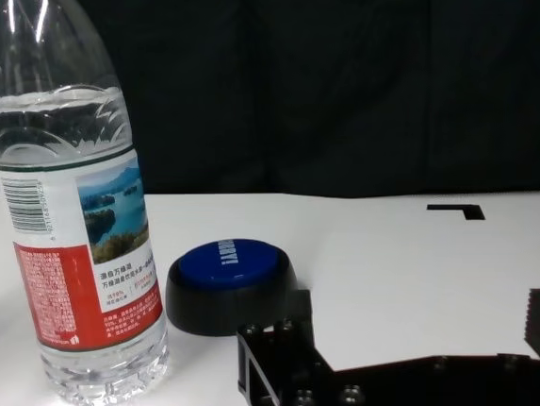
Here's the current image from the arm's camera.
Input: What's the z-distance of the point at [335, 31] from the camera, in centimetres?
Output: 52.7
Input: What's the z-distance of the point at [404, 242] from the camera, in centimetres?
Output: 46.4
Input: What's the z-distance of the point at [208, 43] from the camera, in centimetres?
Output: 57.7
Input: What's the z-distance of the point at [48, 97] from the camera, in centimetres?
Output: 23.9
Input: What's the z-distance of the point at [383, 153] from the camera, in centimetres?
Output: 55.9
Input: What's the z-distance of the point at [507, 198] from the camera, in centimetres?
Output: 54.3
